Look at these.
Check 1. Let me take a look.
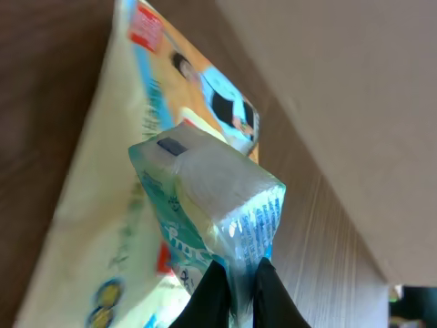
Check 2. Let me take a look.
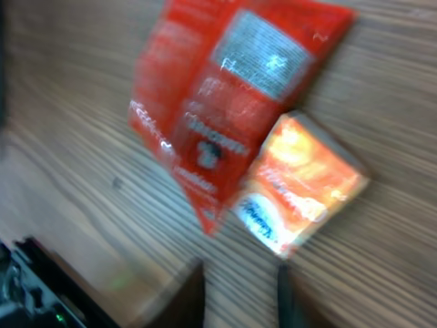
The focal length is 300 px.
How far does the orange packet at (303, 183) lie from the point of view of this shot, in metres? About 0.16 meters
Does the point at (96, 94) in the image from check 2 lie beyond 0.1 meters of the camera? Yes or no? Yes
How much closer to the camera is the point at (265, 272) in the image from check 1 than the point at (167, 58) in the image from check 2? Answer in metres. 0.09 meters
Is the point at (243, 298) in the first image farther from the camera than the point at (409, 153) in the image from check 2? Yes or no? No
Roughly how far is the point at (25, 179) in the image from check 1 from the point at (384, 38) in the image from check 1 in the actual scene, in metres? About 0.27 meters
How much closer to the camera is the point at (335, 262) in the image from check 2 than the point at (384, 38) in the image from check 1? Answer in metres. 0.05 meters
